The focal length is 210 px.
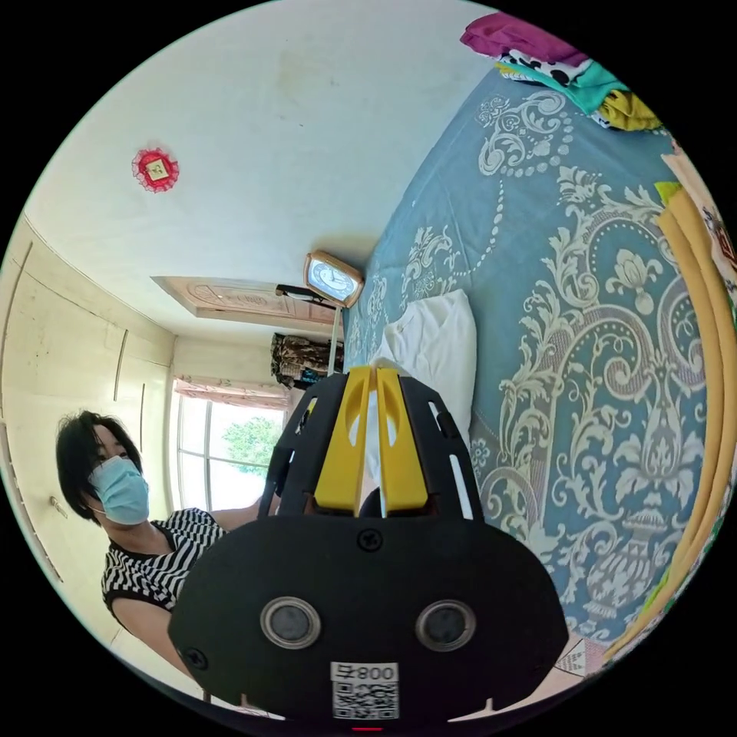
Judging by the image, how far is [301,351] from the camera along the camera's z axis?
2.913m

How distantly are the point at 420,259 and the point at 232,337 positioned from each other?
12.089 ft

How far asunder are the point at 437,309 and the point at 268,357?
12.520 feet

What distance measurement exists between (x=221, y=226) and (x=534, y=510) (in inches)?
65.04

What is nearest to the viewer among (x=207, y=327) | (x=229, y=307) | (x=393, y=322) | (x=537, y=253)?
(x=537, y=253)

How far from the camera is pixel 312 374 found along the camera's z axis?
10.374 feet

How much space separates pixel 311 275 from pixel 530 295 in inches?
57.49

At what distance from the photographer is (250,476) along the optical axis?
3.625 m

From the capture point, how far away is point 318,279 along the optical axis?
1.427m

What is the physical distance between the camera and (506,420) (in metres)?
0.256

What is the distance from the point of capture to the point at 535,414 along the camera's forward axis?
0.211 metres

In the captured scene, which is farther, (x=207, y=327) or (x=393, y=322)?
(x=207, y=327)

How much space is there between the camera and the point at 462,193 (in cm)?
36.8

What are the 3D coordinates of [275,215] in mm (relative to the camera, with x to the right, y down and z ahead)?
(-484, -831, 887)

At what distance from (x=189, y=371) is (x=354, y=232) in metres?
4.093

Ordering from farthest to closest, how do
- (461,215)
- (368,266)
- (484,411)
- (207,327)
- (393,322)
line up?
(207,327), (368,266), (393,322), (461,215), (484,411)

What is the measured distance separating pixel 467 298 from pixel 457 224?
20.0 cm

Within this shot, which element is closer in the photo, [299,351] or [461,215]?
[461,215]

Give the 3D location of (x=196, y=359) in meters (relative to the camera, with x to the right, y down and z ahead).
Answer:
(-3.251, -0.266, 3.334)

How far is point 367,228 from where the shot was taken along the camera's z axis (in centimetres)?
97.8

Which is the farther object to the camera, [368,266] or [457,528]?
[368,266]

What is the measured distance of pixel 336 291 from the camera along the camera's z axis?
1.511 metres

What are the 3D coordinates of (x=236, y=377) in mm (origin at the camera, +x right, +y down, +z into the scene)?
(-2418, 68, 3530)
